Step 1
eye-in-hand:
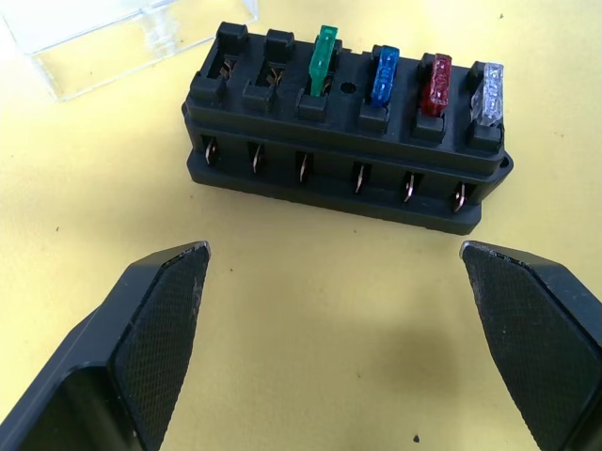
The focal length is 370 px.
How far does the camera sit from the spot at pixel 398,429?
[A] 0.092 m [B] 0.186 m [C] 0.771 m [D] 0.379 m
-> [A] 0.092 m
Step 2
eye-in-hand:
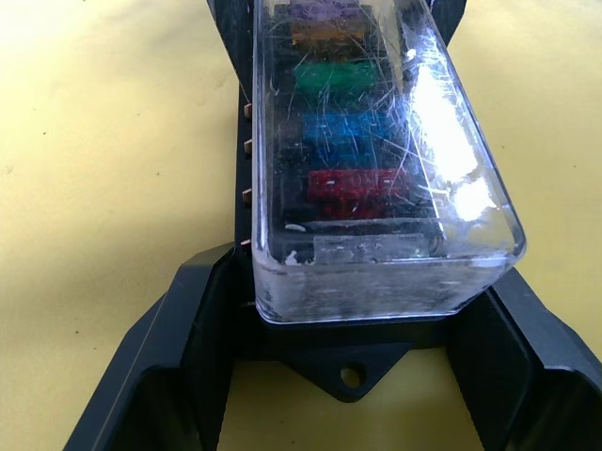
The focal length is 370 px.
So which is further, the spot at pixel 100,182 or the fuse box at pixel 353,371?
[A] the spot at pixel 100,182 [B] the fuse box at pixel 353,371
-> [A] the spot at pixel 100,182
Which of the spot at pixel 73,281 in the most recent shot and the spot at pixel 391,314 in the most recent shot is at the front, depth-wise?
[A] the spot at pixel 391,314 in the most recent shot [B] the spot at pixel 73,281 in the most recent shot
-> [A] the spot at pixel 391,314 in the most recent shot
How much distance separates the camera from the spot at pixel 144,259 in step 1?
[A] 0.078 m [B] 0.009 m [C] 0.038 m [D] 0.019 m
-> [A] 0.078 m
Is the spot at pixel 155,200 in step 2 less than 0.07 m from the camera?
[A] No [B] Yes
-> [A] No
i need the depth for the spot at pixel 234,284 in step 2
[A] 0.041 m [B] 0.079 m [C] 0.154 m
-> [B] 0.079 m
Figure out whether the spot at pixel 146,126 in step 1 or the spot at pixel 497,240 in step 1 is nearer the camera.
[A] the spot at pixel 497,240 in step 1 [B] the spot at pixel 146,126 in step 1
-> [A] the spot at pixel 497,240 in step 1
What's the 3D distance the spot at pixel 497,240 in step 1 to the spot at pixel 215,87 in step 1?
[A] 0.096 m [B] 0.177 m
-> [A] 0.096 m
